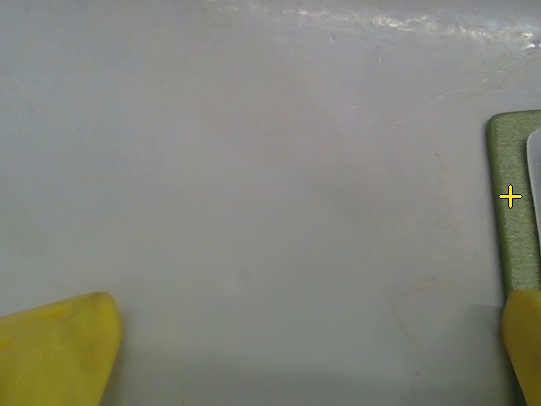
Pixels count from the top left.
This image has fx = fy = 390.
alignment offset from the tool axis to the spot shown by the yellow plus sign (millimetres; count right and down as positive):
[52, -21]
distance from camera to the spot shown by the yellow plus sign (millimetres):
102
